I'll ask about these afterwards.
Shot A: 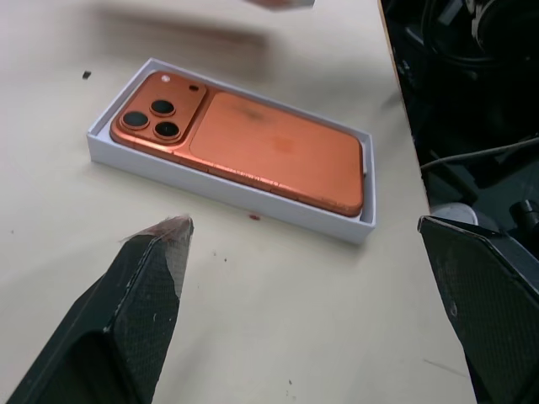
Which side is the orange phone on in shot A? Left
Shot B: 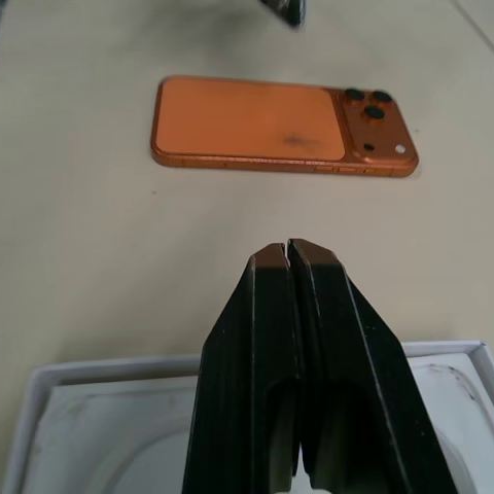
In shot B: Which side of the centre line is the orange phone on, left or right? Right
